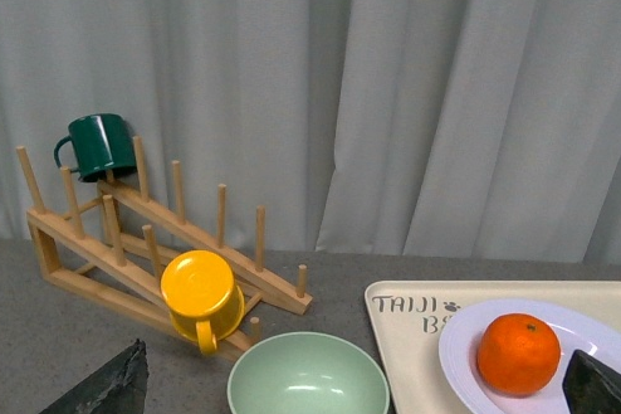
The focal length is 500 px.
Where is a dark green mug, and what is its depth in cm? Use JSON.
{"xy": [99, 139], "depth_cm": 60.8}
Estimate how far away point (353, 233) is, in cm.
70.8
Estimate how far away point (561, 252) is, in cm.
73.5
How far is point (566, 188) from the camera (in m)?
0.666
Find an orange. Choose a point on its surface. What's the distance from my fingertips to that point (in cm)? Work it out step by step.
Where the fingertips would meet: pixel (355, 364), depth ≈ 10.2 cm
Orange: pixel (519, 352), depth ≈ 46.1 cm
Ahead = object depth − fingertip depth = 46.1 − 10.2 = 35.9 cm
Right of the fingertips ≈ 18.8 cm
Down from the fingertips ≈ 5.5 cm
Straight-line distance = √(ahead² + right² + down²) = √(35.9² + 18.8² + 5.5²) = 40.9 cm
